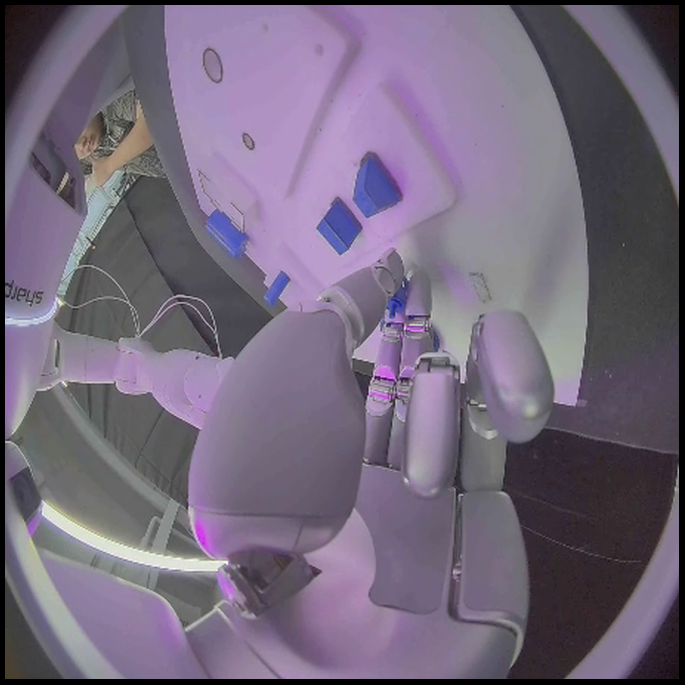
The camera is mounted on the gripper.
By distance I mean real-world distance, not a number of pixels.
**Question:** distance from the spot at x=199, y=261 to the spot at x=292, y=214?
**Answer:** ~93.8 cm

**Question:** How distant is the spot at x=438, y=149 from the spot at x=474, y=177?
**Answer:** They're about 1.8 cm apart.

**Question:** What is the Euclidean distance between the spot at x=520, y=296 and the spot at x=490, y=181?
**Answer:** It comes to 5.6 cm.

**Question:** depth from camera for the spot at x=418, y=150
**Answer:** About 6.5 cm.

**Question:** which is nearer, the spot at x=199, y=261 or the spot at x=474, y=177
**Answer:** It's the spot at x=474, y=177.

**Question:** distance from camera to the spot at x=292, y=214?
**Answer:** Around 16.2 cm.

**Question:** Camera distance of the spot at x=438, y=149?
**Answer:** The depth is 6.4 cm.

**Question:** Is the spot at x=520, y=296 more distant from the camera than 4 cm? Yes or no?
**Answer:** yes

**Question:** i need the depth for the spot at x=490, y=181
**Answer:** 5.9 cm from the camera.

